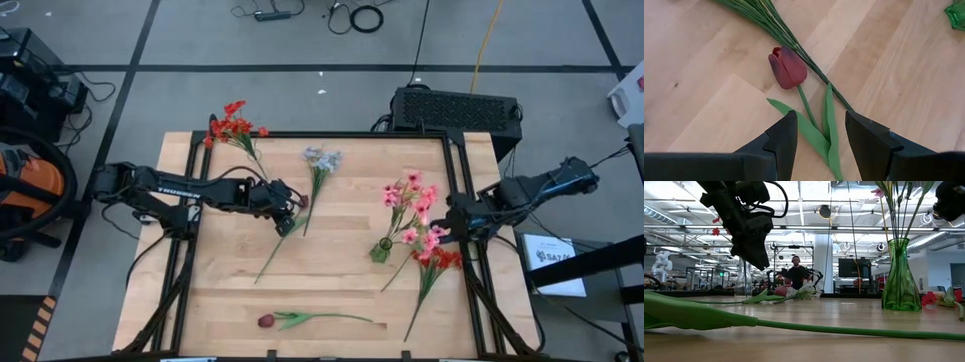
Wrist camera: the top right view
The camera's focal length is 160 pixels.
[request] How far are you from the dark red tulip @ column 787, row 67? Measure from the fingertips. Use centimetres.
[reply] about 7.6 centimeters
